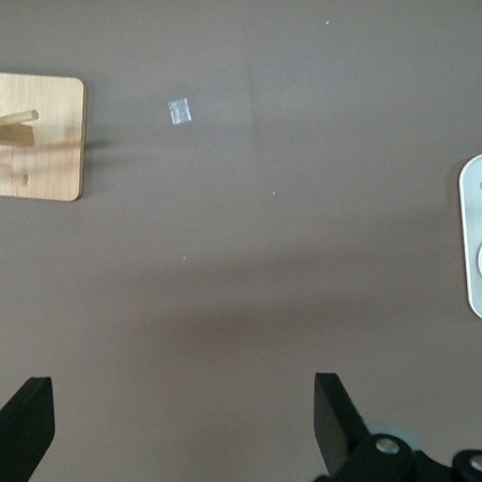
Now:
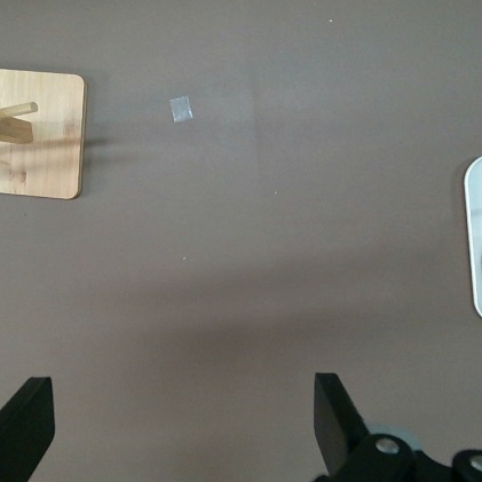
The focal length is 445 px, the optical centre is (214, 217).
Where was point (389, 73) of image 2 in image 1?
[385, 74]
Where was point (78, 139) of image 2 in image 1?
[78, 141]
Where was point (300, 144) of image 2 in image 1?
[297, 145]
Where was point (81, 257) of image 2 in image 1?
[83, 257]
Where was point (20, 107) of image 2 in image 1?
[21, 114]
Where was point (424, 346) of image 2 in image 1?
[419, 342]
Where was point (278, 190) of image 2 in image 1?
[276, 191]
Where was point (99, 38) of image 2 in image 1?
[97, 41]
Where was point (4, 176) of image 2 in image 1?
[6, 179]
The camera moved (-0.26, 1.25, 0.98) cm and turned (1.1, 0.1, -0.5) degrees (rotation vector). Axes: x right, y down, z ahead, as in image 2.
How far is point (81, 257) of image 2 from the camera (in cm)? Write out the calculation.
In image 1: (83, 257)
Lens distortion: small
With the camera's turn undone = (83, 257) rotated by (-1.1, -0.1, 0.5) degrees = (82, 264)
Disparity in y = 264 - 257 = 7 px, too small to triangulate
Depth by eye: about 59.1 cm
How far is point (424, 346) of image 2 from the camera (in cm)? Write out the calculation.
In image 1: (419, 342)
Lens distortion: small
With the camera's turn undone = (419, 342) rotated by (-1.1, -0.1, 0.5) degrees = (418, 353)
Disparity in y = 353 - 346 = 7 px, too small to triangulate
Depth by eye: about 57.3 cm
